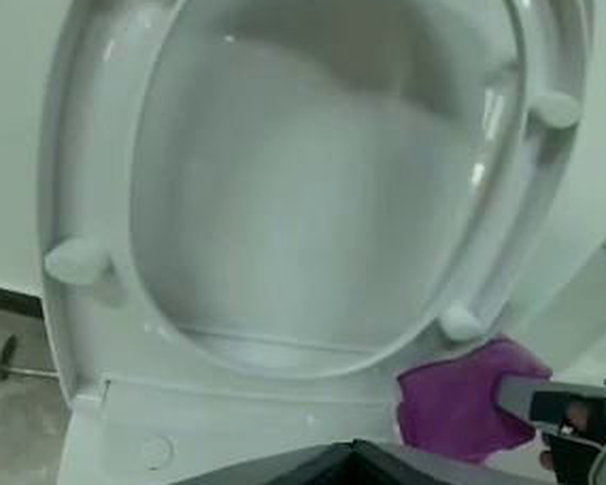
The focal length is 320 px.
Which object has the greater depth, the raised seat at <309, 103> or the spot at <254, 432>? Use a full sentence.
Between the spot at <254, 432> and the raised seat at <309, 103>, the one that lies farther from the camera is the spot at <254, 432>.

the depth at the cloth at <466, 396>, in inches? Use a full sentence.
The distance between the lens and the cloth at <466, 396> is 9.2 in.

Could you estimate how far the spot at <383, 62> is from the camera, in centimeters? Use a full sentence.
From the viewpoint of this photo, the spot at <383, 62> is 22.0 cm away.

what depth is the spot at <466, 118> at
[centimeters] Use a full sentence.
The distance between the lens and the spot at <466, 118> is 23.5 cm.

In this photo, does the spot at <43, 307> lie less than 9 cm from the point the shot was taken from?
Nope.

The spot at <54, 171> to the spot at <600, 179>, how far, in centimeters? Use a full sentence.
The distance of the spot at <54, 171> from the spot at <600, 179> is about 92.4 cm.

